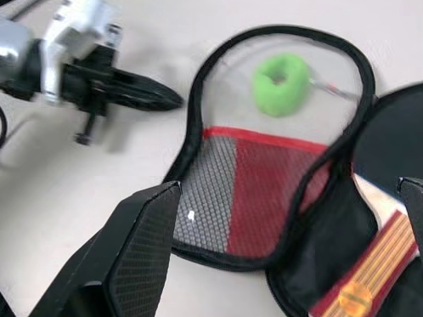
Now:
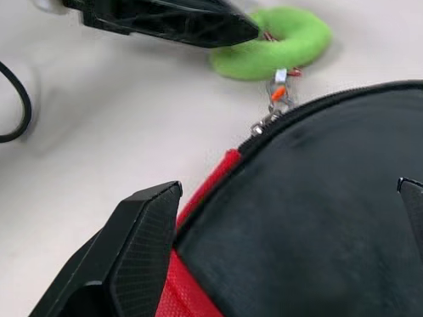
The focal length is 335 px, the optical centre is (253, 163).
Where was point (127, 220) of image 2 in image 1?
on the gripper
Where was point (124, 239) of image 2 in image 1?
on the gripper
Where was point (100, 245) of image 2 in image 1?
on the gripper
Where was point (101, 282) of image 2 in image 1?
on the gripper
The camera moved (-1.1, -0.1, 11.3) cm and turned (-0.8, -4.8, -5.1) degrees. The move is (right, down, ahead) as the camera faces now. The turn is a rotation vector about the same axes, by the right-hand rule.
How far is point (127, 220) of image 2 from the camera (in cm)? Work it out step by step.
Same point in image 1: it moves with the camera, so can't triangulate
Depth: about 7.2 cm
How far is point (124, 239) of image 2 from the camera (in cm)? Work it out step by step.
Same point in image 1: it moves with the camera, so can't triangulate
Depth: about 6.7 cm
